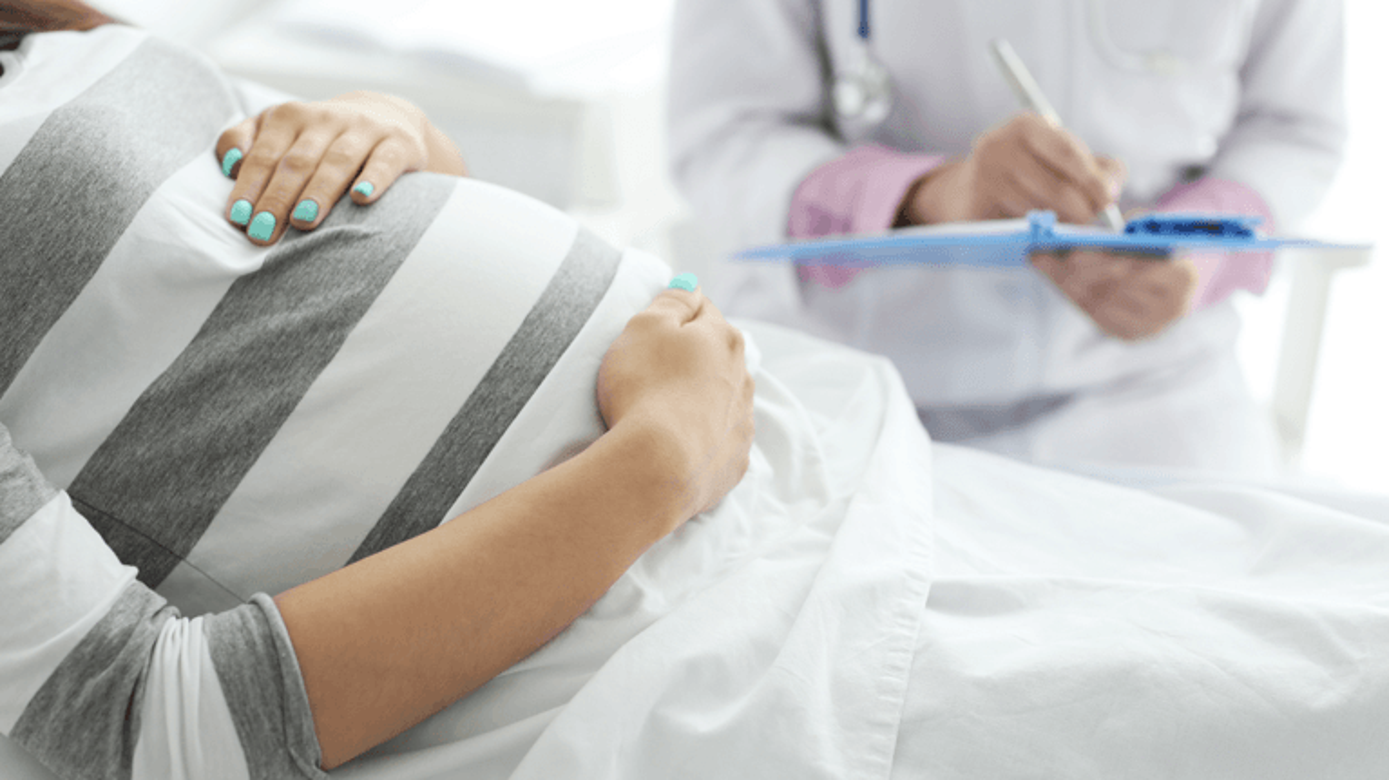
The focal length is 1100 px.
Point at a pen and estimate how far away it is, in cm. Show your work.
Location: (1038, 104)
Edges: (995, 38), (1121, 228)
Size in the image = √((1121 - 995)² + (228 - 38)²) = 228 px
Real size ≈ 12.5 cm
Depth = focal length · real size / size in the image = 1100 · 12.5 / 228 = 60.3 cm
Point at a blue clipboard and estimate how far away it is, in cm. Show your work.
Location: (1033, 239)
Edges: (734, 256), (1359, 245)
Size in the image = √((1359 - 734)² + (256 - 245)²) = 625 px
Real size ≈ 28.5 cm
Depth = focal length · real size / size in the image = 1100 · 28.5 / 625 = 50.2 cm
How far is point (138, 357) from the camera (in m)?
0.390
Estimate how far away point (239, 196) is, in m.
0.419
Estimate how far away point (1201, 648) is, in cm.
35.3
